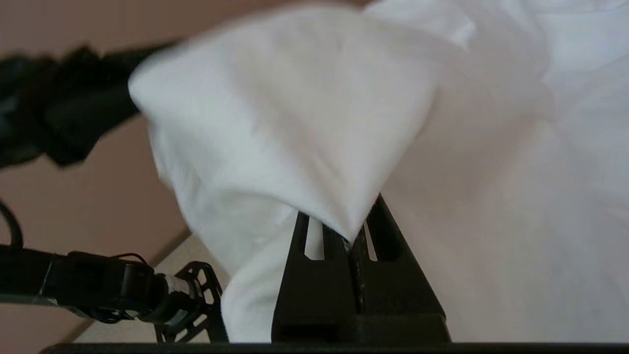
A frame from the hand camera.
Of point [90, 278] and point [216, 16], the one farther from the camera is point [216, 16].
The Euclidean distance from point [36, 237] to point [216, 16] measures 887 millimeters.
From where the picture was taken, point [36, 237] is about 997 millimeters away.
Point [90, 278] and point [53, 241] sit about 785 millimeters from each other.
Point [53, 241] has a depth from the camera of 1032 millimeters.
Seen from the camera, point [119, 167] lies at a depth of 1014 millimeters.
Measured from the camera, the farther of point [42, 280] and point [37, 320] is point [37, 320].
